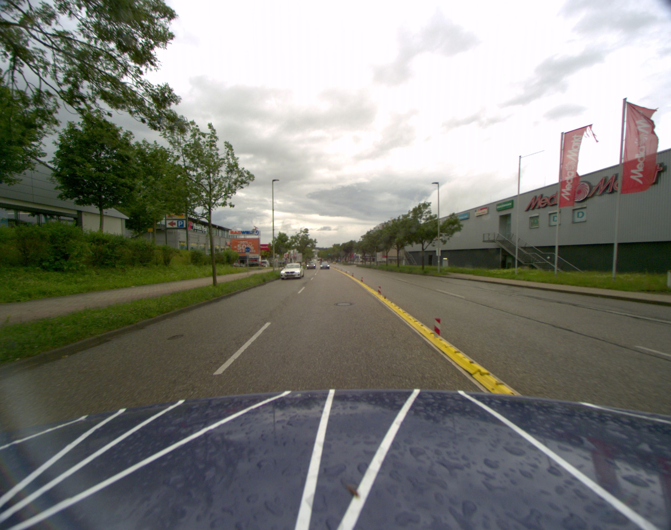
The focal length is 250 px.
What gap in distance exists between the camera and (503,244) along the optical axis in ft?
109

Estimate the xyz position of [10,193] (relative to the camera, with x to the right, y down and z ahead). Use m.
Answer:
(-24.62, -5.43, 18.72)

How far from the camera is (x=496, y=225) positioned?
38.0 metres

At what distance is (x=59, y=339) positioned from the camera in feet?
16.6

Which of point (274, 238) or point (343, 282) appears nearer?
point (343, 282)

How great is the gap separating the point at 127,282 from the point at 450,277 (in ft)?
83.6

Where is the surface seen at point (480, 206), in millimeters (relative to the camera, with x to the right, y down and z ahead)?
(23807, -9681, 41359)

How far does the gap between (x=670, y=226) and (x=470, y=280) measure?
14.8 metres

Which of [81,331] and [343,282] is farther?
[343,282]

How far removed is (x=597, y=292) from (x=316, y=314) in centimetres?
1456

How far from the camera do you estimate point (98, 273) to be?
15.3 meters

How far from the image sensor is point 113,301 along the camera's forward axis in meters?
10.3

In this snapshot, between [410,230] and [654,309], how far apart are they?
887 inches

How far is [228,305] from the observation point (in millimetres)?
10297

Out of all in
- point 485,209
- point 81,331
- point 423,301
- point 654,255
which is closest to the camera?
point 81,331

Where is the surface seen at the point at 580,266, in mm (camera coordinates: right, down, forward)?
(25314, 107, 26181)

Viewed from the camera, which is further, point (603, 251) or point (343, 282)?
point (603, 251)

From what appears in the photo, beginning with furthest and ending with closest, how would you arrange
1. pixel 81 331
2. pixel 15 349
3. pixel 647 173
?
pixel 647 173 > pixel 81 331 > pixel 15 349

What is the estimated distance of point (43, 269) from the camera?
42.6 ft

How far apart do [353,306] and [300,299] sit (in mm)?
3093

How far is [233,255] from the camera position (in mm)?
35636

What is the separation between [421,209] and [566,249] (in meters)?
15.8

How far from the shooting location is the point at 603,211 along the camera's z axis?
23.8 metres
